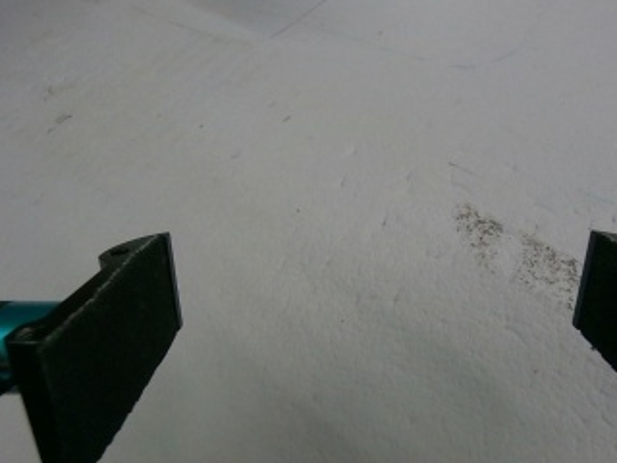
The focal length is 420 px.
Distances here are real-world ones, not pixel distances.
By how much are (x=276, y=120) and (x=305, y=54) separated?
0.186 feet

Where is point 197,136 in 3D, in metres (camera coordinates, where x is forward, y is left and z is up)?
(0.212, 0.055, 0.048)

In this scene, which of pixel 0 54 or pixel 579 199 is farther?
pixel 0 54

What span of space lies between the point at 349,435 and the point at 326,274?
5.5 centimetres

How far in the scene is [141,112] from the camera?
0.752 feet

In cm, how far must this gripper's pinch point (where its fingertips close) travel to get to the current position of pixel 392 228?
5.5

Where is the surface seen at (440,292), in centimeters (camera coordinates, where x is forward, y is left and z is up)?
(14.5, -4.6, -2.1)

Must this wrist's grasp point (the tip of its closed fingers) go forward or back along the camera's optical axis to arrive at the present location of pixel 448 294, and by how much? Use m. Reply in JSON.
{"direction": "forward", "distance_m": 0.032}

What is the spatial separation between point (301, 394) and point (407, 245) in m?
0.066

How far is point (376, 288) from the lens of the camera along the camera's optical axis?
0.149m

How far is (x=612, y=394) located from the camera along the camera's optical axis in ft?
0.387

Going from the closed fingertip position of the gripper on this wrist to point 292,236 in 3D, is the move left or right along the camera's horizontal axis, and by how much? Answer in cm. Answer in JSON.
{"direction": "left", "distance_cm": 2.1}

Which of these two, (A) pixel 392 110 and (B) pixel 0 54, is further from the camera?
(B) pixel 0 54

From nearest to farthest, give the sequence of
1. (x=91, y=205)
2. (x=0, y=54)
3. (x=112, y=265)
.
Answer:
(x=112, y=265), (x=91, y=205), (x=0, y=54)

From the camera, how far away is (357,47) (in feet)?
0.779

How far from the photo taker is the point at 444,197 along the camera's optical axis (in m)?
0.168

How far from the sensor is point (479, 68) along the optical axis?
212mm

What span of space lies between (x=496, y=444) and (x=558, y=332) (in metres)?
0.042

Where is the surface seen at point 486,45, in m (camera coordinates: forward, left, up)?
(0.223, -0.098, 0.102)

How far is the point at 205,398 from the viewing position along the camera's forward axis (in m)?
0.137

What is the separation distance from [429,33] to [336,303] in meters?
0.174

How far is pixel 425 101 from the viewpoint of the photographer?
20.3cm

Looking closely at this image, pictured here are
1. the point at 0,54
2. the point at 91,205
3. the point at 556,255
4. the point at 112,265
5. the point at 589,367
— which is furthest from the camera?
the point at 0,54

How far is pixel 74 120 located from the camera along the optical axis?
23.4 centimetres

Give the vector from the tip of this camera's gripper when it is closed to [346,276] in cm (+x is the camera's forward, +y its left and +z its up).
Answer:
(4.2, 0.1, -1.0)

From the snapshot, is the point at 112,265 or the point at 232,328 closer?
the point at 112,265

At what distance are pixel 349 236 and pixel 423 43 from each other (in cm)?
13.6
